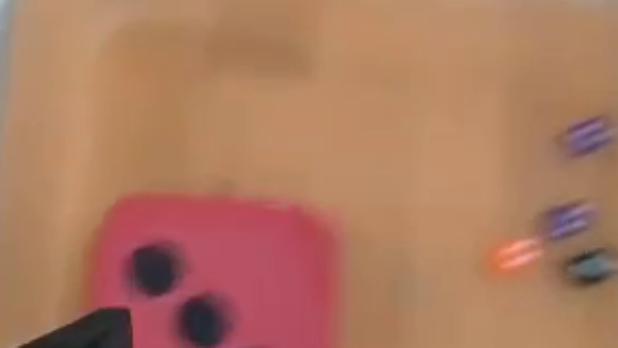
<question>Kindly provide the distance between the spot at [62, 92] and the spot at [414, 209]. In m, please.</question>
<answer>0.158 meters</answer>
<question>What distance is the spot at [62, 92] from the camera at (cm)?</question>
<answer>30.3 centimeters</answer>
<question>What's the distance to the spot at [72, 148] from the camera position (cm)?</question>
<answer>30.0 centimeters</answer>
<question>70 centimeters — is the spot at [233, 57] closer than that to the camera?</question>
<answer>yes</answer>
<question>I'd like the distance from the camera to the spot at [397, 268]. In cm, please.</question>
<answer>30.1 centimeters</answer>
